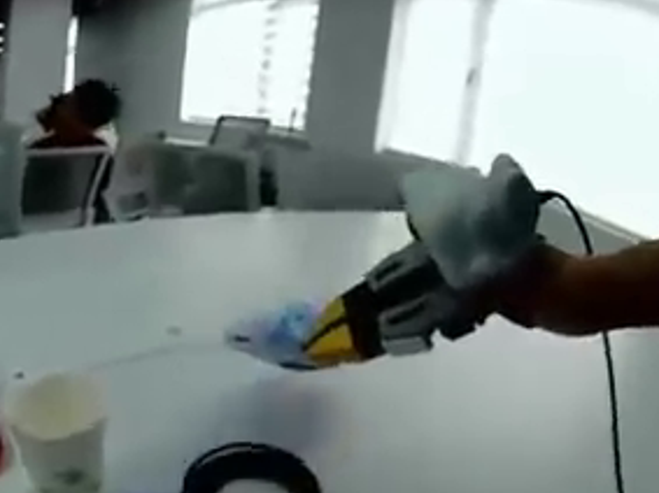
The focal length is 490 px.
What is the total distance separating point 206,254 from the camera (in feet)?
2.945

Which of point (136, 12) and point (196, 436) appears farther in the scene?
point (136, 12)

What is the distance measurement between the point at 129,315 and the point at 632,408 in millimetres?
718

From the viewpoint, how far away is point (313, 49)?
3.511 meters

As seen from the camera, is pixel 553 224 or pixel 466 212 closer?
pixel 466 212

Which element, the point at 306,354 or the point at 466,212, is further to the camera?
the point at 306,354

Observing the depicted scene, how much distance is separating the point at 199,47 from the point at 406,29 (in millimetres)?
2405

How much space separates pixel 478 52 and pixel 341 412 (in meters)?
2.649

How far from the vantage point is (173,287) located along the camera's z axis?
2.382 ft

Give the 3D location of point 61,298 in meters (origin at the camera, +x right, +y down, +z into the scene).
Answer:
(-0.382, 0.058, 0.636)

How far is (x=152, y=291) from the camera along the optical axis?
27.52 inches

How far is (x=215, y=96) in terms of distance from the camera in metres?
4.414

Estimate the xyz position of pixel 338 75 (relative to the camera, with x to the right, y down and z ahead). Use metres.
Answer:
(0.088, -1.225, 3.366)

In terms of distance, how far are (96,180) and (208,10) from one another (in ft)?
10.188

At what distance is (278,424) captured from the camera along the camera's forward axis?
0.437 meters

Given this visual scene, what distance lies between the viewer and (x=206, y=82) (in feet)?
14.687

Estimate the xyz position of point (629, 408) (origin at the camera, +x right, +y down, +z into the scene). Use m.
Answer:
(0.438, 0.196, 0.588)

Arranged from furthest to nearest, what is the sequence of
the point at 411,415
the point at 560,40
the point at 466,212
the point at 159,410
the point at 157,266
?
the point at 560,40 → the point at 157,266 → the point at 411,415 → the point at 159,410 → the point at 466,212

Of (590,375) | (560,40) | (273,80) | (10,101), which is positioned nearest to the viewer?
(590,375)

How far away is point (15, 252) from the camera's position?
0.821 meters

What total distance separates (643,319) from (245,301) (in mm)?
542

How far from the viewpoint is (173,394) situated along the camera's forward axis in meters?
0.456

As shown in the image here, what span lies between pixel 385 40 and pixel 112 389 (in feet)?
10.048
